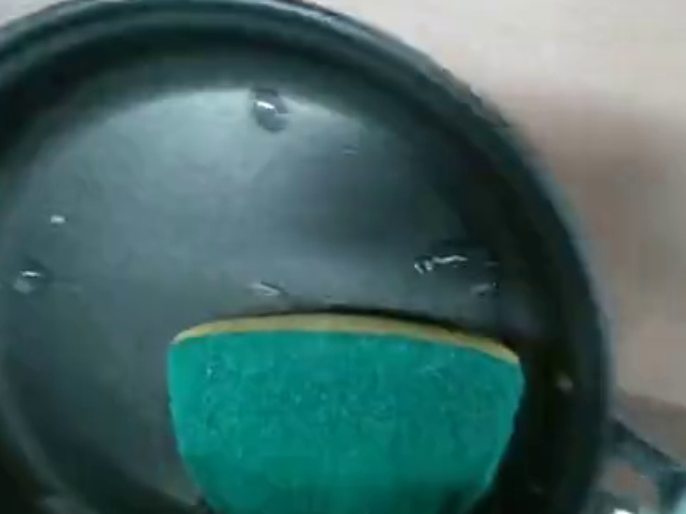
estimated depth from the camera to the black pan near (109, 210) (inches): 6.4
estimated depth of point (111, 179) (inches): 6.3
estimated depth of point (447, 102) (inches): 4.9
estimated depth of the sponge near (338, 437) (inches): 4.7
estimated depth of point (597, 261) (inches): 5.8
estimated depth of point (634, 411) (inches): 6.1
